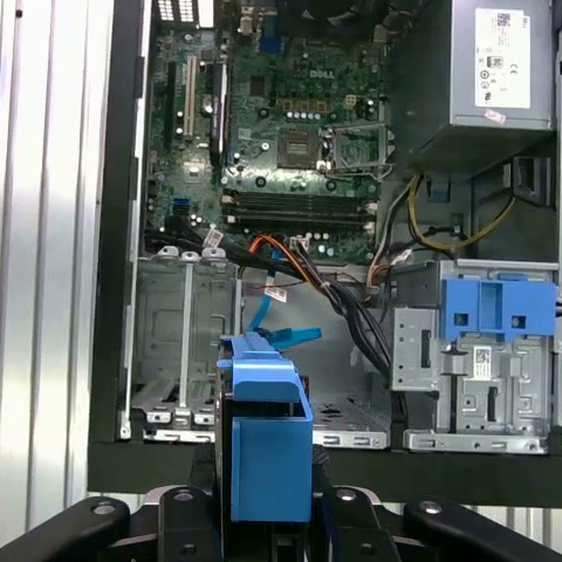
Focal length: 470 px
Pulling the blue latch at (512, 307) to centre it in the picture: is the trailing edge its right or left side?
right

Sharing only one half of the picture, left or right, which half would mostly show the blue latch?
right

